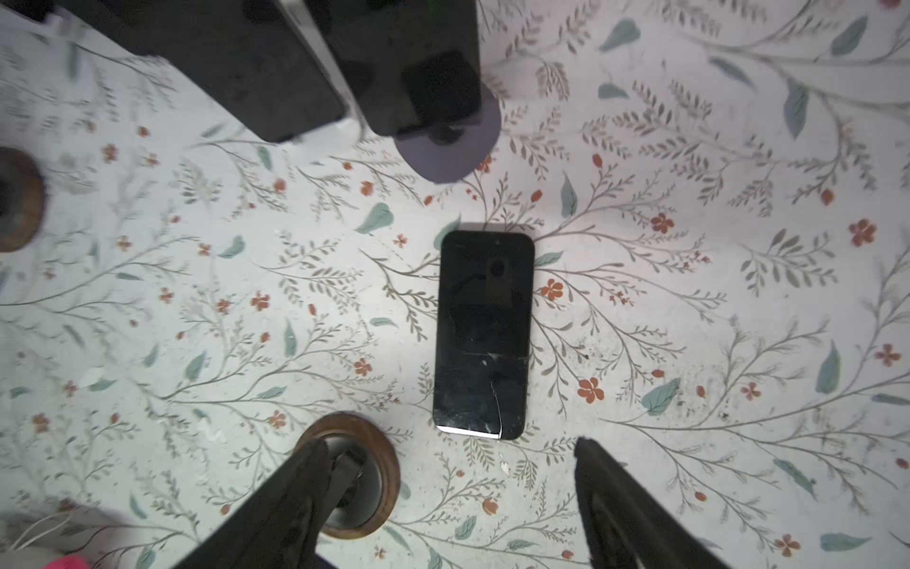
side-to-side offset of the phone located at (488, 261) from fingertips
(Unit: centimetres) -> Right 3.0 cm.
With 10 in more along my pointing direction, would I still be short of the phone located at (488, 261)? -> No.
